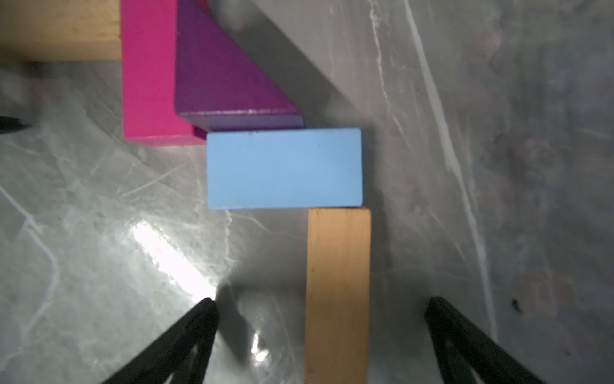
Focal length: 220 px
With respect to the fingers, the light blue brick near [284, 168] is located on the left.
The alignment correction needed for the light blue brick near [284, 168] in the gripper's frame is 1.1 centimetres to the left and 5.9 centimetres up.
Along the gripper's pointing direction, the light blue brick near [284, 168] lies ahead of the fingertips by 1.2 centimetres.
